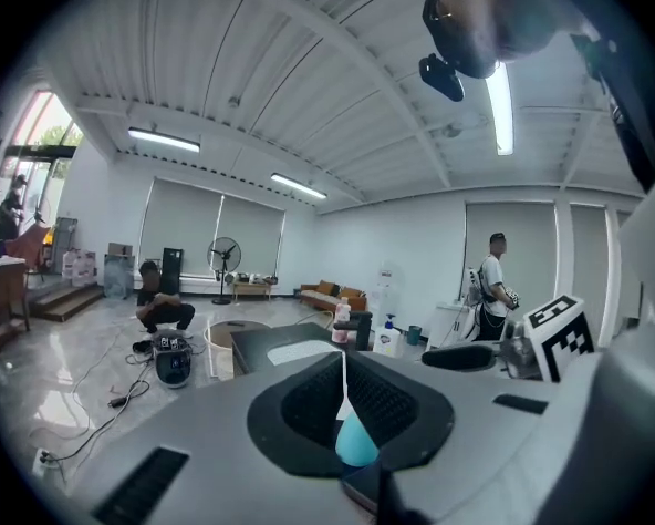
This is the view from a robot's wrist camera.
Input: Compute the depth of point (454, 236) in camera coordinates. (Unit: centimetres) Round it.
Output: 232cm
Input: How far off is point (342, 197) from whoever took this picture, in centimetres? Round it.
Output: 402cm
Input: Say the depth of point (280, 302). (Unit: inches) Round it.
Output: 159in
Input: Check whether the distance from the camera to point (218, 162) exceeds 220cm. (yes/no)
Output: yes
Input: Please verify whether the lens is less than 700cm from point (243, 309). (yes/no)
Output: yes
